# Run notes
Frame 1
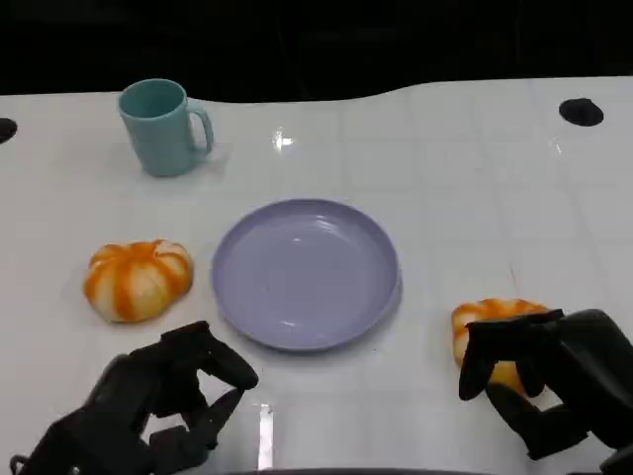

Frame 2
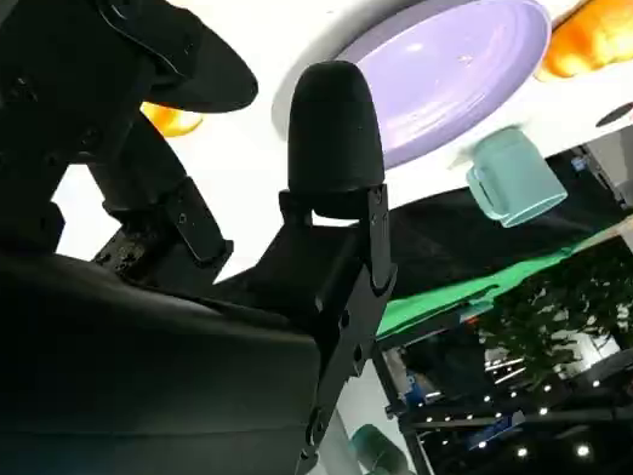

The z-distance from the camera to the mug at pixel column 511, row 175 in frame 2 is 0.51 m.
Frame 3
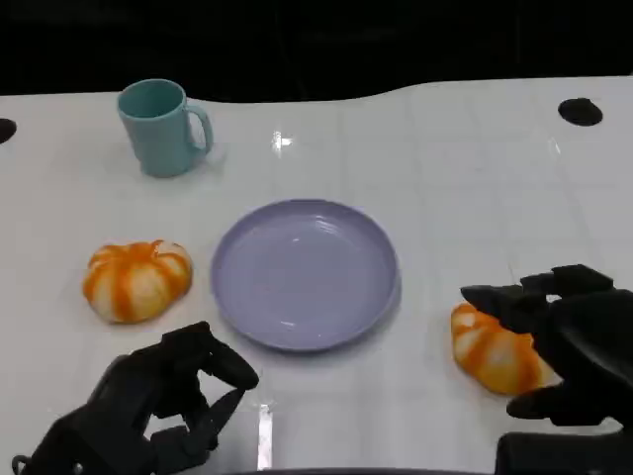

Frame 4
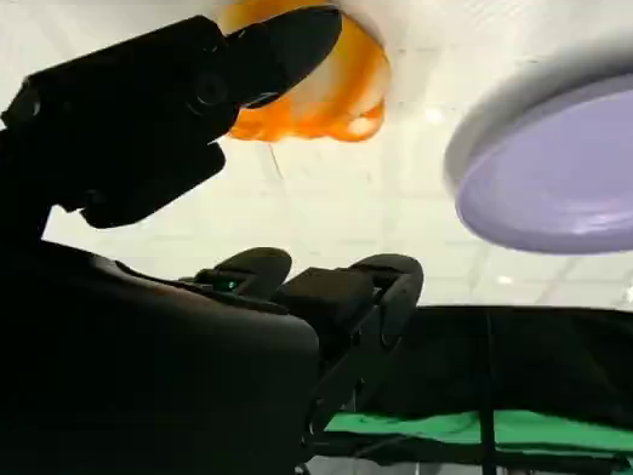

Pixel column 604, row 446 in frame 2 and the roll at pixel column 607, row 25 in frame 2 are 4.79 m apart.
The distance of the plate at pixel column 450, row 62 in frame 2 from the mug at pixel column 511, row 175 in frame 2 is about 0.21 m.
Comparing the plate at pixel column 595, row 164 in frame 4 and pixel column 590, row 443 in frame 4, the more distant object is pixel column 590, row 443 in frame 4.
